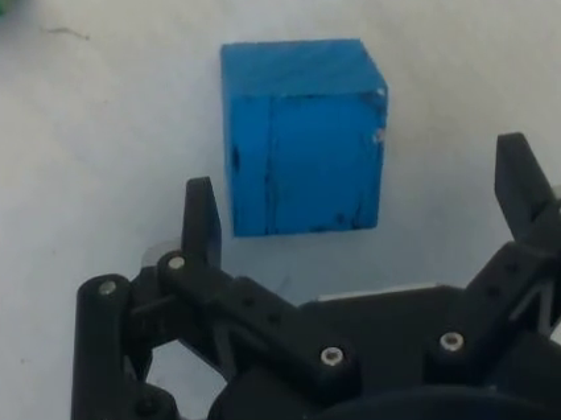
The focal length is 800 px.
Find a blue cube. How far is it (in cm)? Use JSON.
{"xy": [302, 102], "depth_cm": 24.1}
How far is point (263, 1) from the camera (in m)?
0.273
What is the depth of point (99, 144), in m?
0.297
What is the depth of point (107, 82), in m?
0.284
